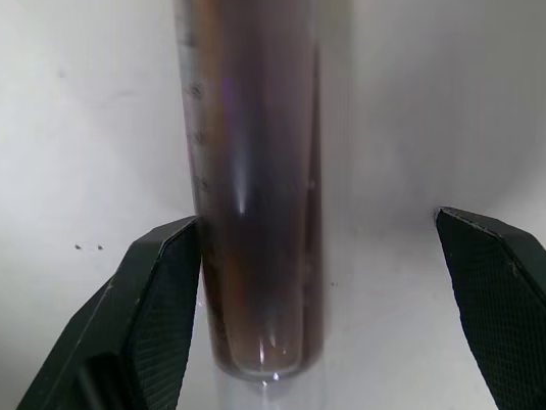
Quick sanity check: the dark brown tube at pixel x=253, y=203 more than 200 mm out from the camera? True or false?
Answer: false
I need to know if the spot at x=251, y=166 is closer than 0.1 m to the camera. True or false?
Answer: true
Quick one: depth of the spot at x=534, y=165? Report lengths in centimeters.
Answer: 9.7 cm
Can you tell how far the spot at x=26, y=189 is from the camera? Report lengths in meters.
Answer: 0.110 m
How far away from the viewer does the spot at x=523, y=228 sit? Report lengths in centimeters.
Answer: 10.2 cm
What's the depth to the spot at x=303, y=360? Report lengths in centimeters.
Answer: 10.2 cm
